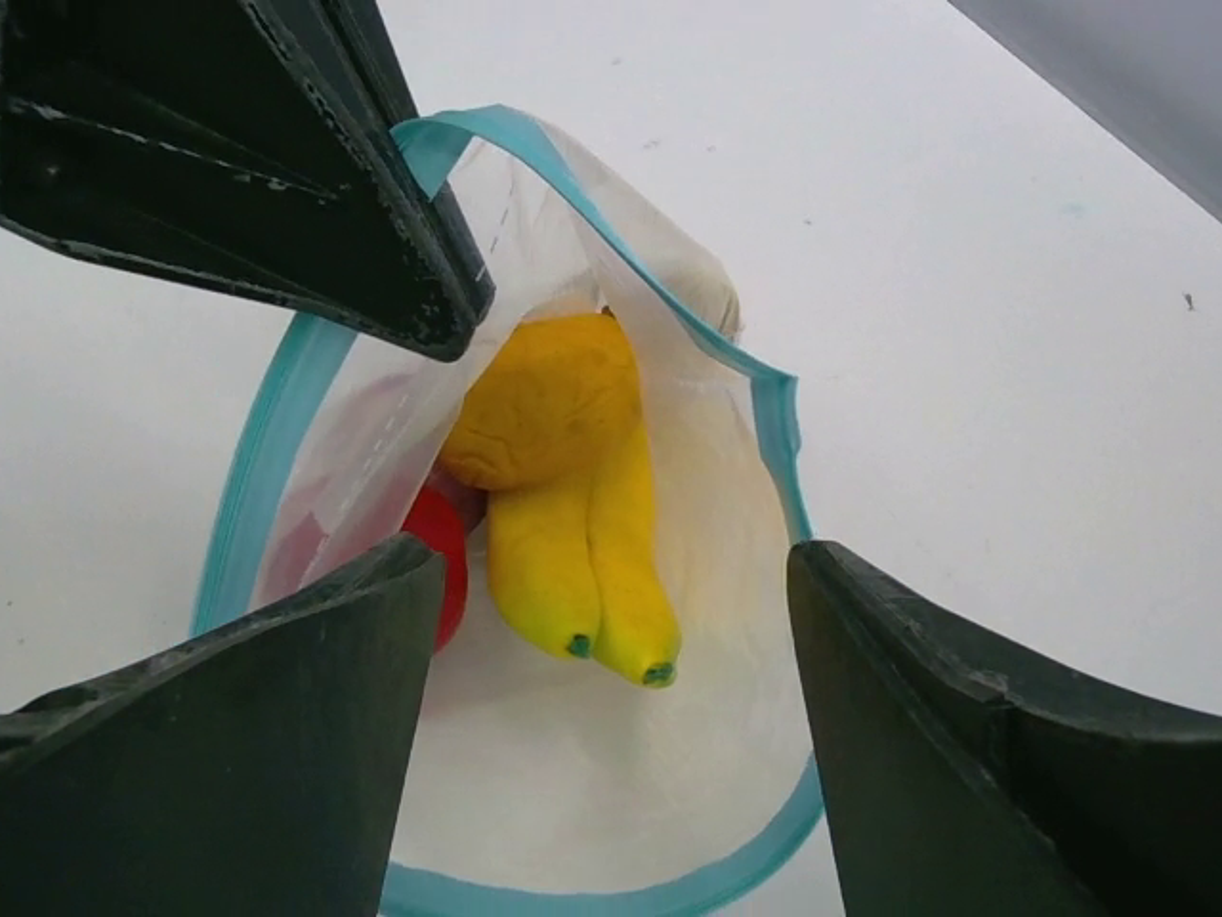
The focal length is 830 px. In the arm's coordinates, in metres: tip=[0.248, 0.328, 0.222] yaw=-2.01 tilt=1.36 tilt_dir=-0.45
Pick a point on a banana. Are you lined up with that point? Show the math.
Banana: pixel (652, 650)
Spot straight below the gripper: (576, 741)
Gap right in the picture ≈ 0.020 m
Gap up in the picture ≈ 0.013 m
Picture right, in the arm's axes = (cos(yaw), sin(yaw)) = (cos(-2.01), sin(-2.01)) = (-0.425, -0.905)
Picture up, in the arm's axes = (-sin(yaw), cos(yaw)) = (0.905, -0.425)
Move = gap right · picture right + gap up · picture up = 0.020 · (-0.425, -0.905) + 0.013 · (0.905, -0.425) = (0.003, -0.024) m
New position = tip + move = (0.248, 0.328) + (0.003, -0.024) = (0.251, 0.304) m
Distance to move = √(0.003² + (-0.024)²) = 0.024 m
Lined up (within 0.02 m)? 0.024 ≥ 0.02, so no
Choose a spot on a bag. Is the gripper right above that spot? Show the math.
Bag: pixel (606, 797)
Spot straight below the gripper: (576, 741)
Gap right in the picture ≈ 0.013 m
Gap up in the picture ≈ -0.021 m
Picture right, in the arm's axes = (cos(yaw), sin(yaw)) = (cos(-2.01), sin(-2.01)) = (-0.425, -0.905)
Picture up, in the arm's axes = (-sin(yaw), cos(yaw)) = (0.905, -0.425)
Move = gap right · picture right + gap up · picture up = 0.013 · (-0.425, -0.905) + (-0.021) · (0.905, -0.425) = (-0.025, -0.003) m
New position = tip + move = (0.248, 0.328) + (-0.025, -0.003) = (0.223, 0.325) m
Distance to move = √((-0.025)² + (-0.003)²) = 0.025 m
Lined up (within 0.02 m)? 0.025 ≥ 0.02, so no
